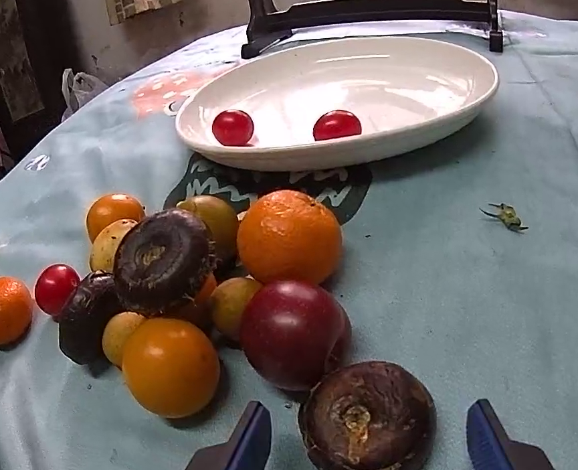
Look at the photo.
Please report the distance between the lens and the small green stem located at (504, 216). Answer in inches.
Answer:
7.2 in.
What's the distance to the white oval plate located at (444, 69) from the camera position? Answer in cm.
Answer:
33.7 cm.
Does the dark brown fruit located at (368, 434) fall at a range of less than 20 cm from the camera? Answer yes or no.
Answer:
Yes.
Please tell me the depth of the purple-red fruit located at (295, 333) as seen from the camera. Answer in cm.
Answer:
12.9 cm.
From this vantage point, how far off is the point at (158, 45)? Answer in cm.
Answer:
138.5 cm.
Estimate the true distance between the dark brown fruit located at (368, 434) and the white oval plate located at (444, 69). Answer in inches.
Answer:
13.1 in.
